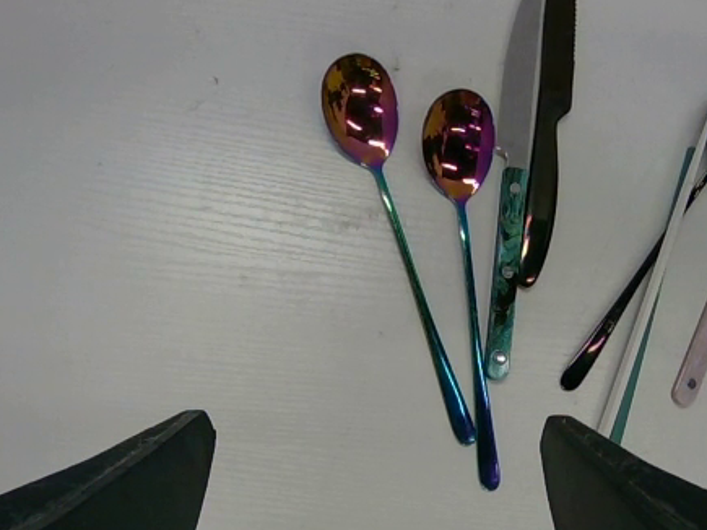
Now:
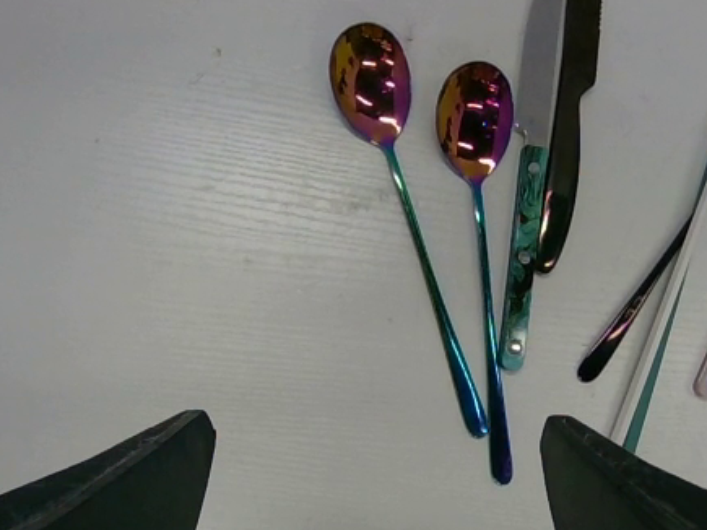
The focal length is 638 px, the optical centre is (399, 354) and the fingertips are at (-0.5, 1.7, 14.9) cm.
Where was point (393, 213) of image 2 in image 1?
[382, 231]
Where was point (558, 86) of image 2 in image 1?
[536, 113]
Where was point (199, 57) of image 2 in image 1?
[197, 85]
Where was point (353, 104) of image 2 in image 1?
[344, 129]
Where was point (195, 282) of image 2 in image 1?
[193, 297]
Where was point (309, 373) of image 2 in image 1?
[303, 384]
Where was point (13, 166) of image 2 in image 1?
[15, 186]
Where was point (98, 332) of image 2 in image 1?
[97, 346]
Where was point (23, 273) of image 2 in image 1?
[23, 290]
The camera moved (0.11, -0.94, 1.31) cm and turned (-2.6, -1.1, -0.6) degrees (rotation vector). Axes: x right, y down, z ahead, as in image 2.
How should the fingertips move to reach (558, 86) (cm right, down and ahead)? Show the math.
Match in image 1: (536, 113)
Lens distortion: small
With the camera's turn undone = (536, 113) rotated by (2.6, 1.1, 0.6) degrees = (554, 80)
Disparity in y = 80 - 86 = -6 px, too small to triangulate
Depth ≈ 32.7 cm
Right of the camera ≈ 8.2 cm
Down from the camera ≈ -13.9 cm
Offset = (right, down, depth) - fingertips = (8.2, -13.9, 32.7) - (-0.5, 1.7, 14.9) = (8.7, -15.6, 17.8) cm
Would closing now pinch that exact spot? no
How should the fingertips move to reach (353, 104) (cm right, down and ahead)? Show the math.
Match in image 1: (344, 129)
Lens distortion: small
With the camera's turn undone = (344, 129) rotated by (2.6, 1.1, 0.6) degrees = (358, 96)
Disparity in y = 96 - 104 = -8 px, too small to triangulate
Depth ≈ 30.0 cm
Right of the camera = (x - centre x) × depth / focal length = (353 - 399) × 30.0 / 638 = -2.2 cm
Down from the camera = (y - centre y) × depth / focal length = (104 - 354) × 30.0 / 638 = -11.8 cm
Offset = (right, down, depth) - fingertips = (-2.2, -11.8, 30.0) - (-0.5, 1.7, 14.9) = (-1.7, -13.5, 15.1) cm
Would closing now pinch that exact spot? no
